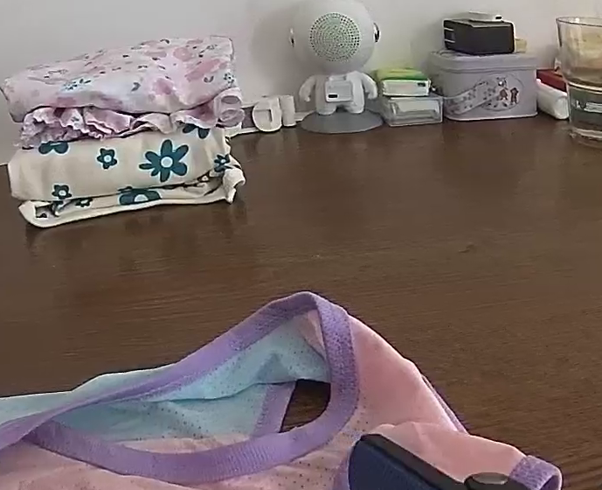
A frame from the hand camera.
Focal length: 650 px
Say the depth of the spot at [119, 401]. I need it in centimetres. Just the number.
23.8
Tell me which of the spot at [405, 317] and the spot at [142, 270] is more distant from the lens.
spot at [142, 270]
Based on this photo, what's the distance between the spot at [563, 160] and the spot at [124, 68] in centimetres? Just the number.
36.0
